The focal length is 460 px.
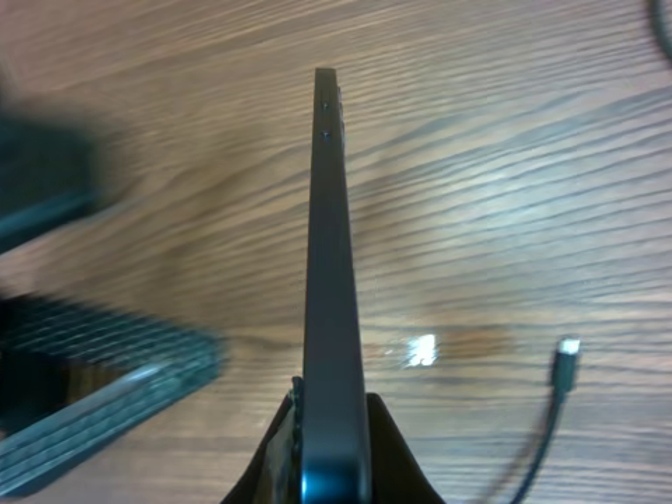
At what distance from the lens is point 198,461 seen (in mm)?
315

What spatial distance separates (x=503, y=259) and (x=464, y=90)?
106mm

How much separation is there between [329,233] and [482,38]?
246 mm

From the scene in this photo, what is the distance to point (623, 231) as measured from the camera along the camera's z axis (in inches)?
9.58

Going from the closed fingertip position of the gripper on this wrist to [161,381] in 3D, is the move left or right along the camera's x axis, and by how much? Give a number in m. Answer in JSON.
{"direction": "left", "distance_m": 0.061}

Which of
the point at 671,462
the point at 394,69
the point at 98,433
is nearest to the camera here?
the point at 98,433

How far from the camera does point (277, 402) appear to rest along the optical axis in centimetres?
30.0

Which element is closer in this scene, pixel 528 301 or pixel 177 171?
pixel 528 301

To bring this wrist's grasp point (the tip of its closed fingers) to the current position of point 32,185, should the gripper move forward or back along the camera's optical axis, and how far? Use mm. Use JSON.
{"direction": "back", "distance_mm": 27}

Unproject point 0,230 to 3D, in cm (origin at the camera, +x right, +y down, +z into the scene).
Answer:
(-4.7, -0.3, 6.4)

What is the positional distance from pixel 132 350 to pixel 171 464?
20.4 cm

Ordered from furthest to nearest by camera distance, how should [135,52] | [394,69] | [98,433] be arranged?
[135,52] → [394,69] → [98,433]

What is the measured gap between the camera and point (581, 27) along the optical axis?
25.7cm

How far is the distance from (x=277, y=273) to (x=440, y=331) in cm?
11.2

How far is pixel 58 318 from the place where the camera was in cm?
16.5

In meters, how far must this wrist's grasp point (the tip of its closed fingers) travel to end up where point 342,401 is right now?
0.034

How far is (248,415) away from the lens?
306 mm

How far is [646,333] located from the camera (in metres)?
0.237

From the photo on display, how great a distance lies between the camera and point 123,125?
14.03 inches

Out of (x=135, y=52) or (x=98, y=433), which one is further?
(x=135, y=52)

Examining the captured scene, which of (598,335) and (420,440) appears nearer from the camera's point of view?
(598,335)

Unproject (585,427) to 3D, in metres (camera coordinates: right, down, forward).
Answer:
(0.136, 0.096, 0.243)

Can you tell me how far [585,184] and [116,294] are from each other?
32.8 cm

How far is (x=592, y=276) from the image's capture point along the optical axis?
247 millimetres

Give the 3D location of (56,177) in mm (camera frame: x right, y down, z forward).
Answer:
(-42, -11, 69)

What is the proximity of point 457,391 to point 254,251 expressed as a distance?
6.26 inches

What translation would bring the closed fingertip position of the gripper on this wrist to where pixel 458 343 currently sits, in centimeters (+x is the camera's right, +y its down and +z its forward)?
(7.0, 2.0, 17.2)
